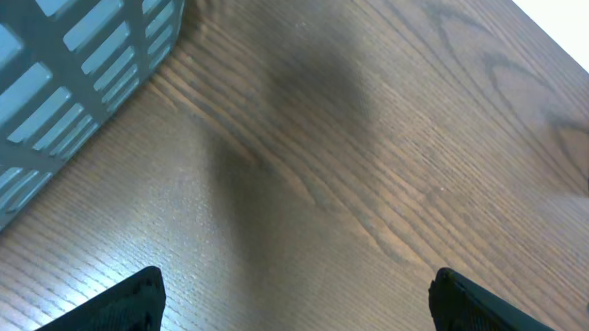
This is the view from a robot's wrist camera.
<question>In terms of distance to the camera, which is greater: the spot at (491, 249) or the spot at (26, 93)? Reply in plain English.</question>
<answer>In terms of distance to the camera, between the spot at (491, 249) and the spot at (26, 93) the larger belongs to the spot at (491, 249).</answer>
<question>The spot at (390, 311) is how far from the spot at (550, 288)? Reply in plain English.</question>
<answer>The spot at (390, 311) lies at a distance from the spot at (550, 288) of about 20.0 cm.</answer>
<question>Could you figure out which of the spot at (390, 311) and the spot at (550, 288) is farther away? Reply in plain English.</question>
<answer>Of the spot at (390, 311) and the spot at (550, 288), the one with the larger depth is the spot at (550, 288).</answer>
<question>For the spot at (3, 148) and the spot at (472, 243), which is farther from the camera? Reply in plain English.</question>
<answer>Comparing the spot at (3, 148) with the spot at (472, 243), the object at greater depth is the spot at (472, 243).</answer>
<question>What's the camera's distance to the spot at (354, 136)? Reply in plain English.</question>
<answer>From where the picture was taken, the spot at (354, 136) is about 30.1 cm away.</answer>
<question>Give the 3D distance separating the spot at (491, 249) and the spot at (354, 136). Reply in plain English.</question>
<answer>The vector from the spot at (491, 249) to the spot at (354, 136) has a length of 18.7 cm.</answer>
